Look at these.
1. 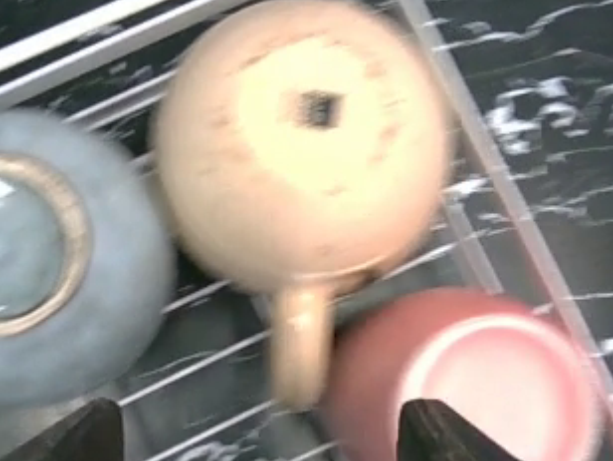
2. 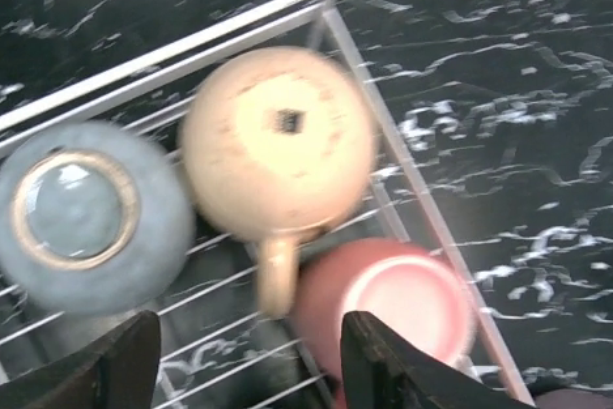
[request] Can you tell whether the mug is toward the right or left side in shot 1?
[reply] Left.
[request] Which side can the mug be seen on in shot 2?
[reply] Left.
